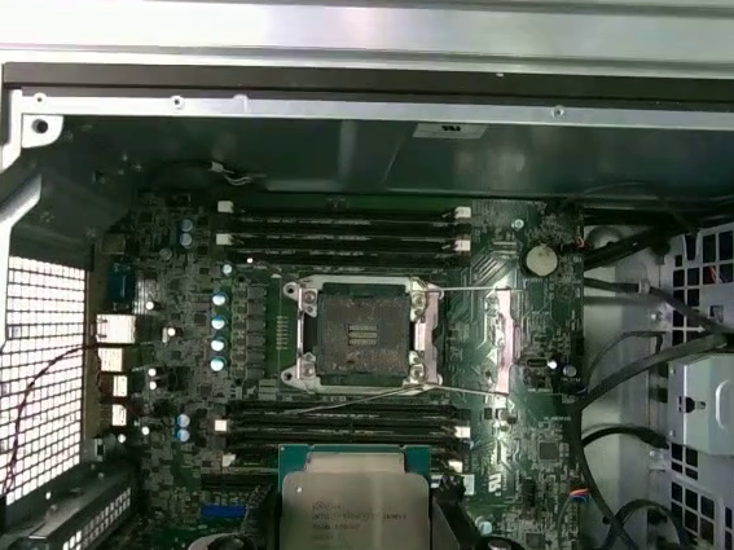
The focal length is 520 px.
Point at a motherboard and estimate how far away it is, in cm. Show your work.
Location: (390, 319)
Opposite edges: (126, 373), (579, 376)
Apparent span = √((579 − 126)² + (376 − 373)²) = 453 px
Real span ≈ 29.2 cm
Distance from the camera = focal length × real span / apparent span = 520 × 29.2 / 453 = 33.5 cm
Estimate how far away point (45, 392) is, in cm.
25.4
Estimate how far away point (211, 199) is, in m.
0.335
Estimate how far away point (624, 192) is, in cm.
31.0
